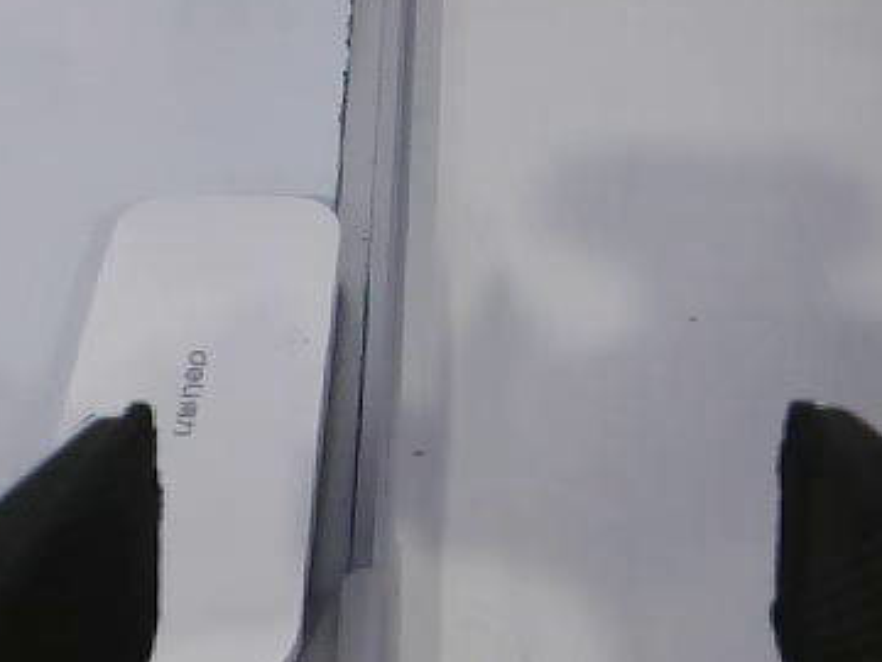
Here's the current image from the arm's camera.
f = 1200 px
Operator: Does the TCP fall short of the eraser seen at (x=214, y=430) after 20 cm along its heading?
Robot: No
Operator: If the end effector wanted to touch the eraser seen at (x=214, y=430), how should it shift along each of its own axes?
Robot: 5.6 cm left / 8.4 cm down / 13.9 cm forward
